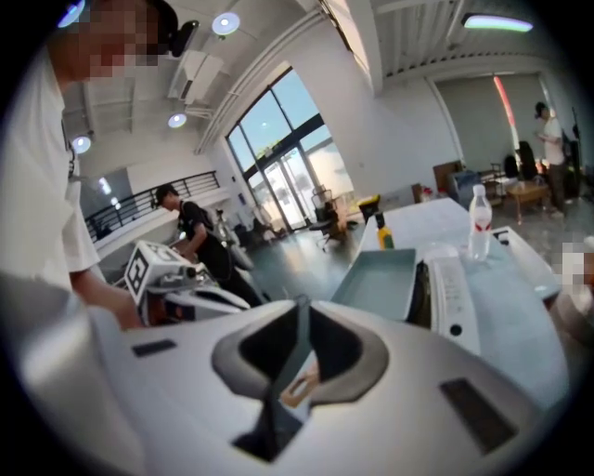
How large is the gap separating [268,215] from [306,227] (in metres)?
1.480

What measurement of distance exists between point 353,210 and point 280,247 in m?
2.255

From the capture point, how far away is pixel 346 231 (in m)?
2.998

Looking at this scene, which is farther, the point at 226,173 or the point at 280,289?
the point at 226,173

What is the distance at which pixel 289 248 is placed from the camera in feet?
11.904

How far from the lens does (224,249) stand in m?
1.214

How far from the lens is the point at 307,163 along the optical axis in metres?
3.555

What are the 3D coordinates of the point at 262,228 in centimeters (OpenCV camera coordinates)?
(-138.1, -18.8, 495.7)

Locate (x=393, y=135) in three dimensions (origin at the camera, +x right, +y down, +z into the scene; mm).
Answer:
(1813, -1897, 2065)

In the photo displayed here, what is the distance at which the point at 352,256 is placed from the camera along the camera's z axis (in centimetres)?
208.5

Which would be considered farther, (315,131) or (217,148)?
(217,148)

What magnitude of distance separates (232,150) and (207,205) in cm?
235.7

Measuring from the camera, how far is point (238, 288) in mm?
1249

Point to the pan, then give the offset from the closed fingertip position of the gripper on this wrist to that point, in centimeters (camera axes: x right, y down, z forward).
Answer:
(380, 280), offset (20.4, 6.3, 20.0)

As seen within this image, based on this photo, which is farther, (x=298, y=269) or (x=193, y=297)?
(x=298, y=269)

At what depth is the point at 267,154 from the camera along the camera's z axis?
3.976 metres

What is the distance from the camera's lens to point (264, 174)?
4.402 metres

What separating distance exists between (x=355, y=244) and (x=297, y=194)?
2.502 m
